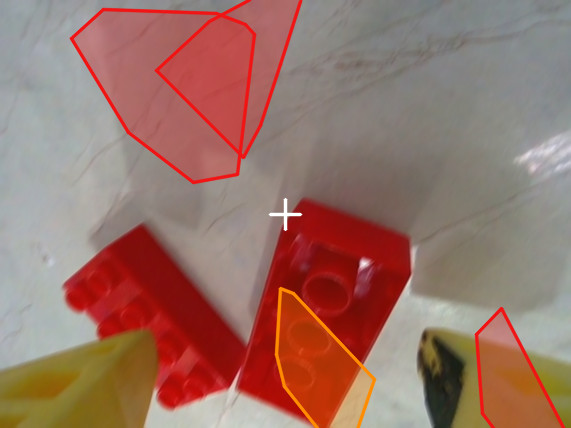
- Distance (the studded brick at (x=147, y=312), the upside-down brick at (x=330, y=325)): 6.2 centimetres
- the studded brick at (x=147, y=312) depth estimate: 11.6 centimetres
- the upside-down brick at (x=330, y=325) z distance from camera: 9.3 centimetres
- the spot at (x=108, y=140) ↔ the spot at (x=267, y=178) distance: 5.7 centimetres
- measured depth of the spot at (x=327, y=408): 10.3 centimetres
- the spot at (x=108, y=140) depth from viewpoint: 11.7 centimetres
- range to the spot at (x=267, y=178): 10.5 centimetres
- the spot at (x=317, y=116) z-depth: 9.3 centimetres
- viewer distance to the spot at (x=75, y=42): 10.6 centimetres
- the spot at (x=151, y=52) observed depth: 10.0 centimetres
